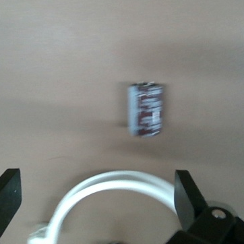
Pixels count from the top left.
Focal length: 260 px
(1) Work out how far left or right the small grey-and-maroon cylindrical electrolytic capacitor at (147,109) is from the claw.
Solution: That's 1.6 inches to the right.
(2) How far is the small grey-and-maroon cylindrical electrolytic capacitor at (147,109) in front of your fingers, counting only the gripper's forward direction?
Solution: About 2.9 inches.
